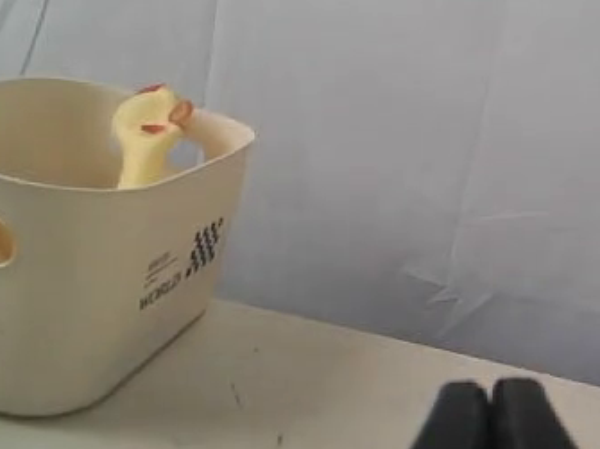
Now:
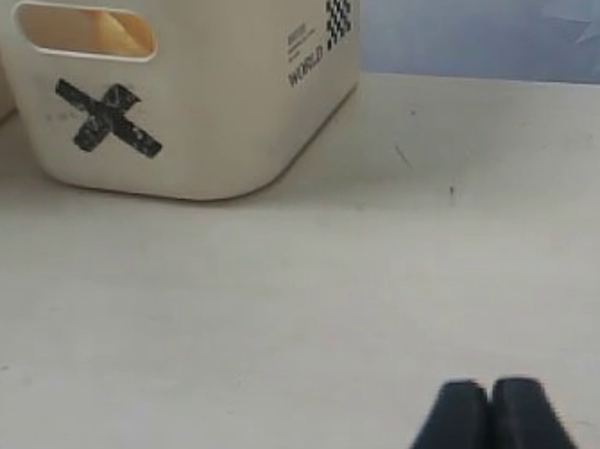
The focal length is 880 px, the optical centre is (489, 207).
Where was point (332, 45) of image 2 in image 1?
[191, 273]
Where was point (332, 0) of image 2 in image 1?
[202, 232]
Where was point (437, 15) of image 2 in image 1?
[301, 253]
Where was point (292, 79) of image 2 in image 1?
[143, 303]
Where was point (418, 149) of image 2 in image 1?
[253, 390]
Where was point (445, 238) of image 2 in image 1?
out of view
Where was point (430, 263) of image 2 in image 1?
out of view
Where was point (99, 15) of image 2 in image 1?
out of view
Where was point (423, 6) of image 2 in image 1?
[289, 242]
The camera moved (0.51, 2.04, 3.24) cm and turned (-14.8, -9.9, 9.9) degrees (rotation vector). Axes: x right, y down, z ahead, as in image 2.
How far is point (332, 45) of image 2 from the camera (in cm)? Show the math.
Same point in image 1: (191, 273)
Lens distortion: small
With the camera's turn undone = (191, 273) rotated by (14.8, 9.9, -9.9) degrees = (347, 82)
Shift in y = 82 - 45 = 37 px
Pixels from centre = 82 - 207 = -125 px
Depth = (focal length · move down - pixels from centre · move ahead) / shift = (880 · 2.04 - (-125) · 3.24) / 37 = (1795.2 - (-405)) / 37 = 2200.2 / 37 = 59.5 cm
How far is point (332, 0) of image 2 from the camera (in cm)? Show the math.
Same point in image 1: (202, 232)
Lens distortion: small
With the camera's turn undone = (202, 232) rotated by (14.8, 9.9, -9.9) degrees = (348, 41)
Shift in y = 41 - 0 = 41 px
Pixels from centre = 41 - 207 = -166 px
Depth = (focal length · move down - pixels from centre · move ahead) / shift = (880 · 2.04 - (-166) · 3.24) / 41 = (1795.2 - (-537.84)) / 41 = 2333.04 / 41 = 56.9 cm
